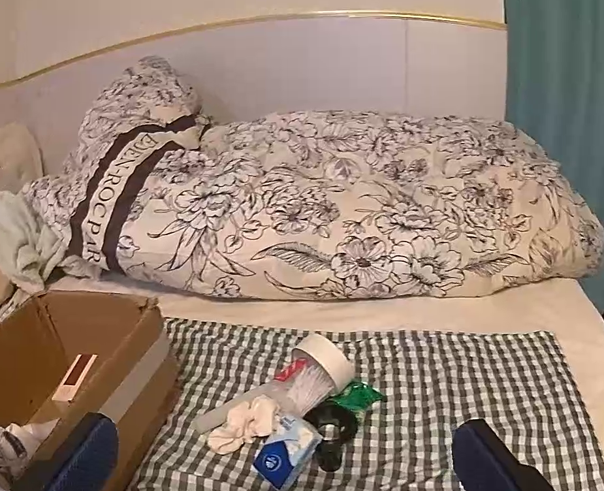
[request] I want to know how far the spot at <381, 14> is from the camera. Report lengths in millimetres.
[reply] approx. 1138 millimetres
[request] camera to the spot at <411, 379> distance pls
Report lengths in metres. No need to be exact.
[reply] approx. 0.50 metres
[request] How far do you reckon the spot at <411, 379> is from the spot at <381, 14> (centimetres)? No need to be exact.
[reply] approx. 113 centimetres
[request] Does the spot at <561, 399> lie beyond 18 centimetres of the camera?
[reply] yes
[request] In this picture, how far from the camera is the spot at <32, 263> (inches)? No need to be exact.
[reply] approx. 31 inches
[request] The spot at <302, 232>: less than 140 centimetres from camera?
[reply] yes
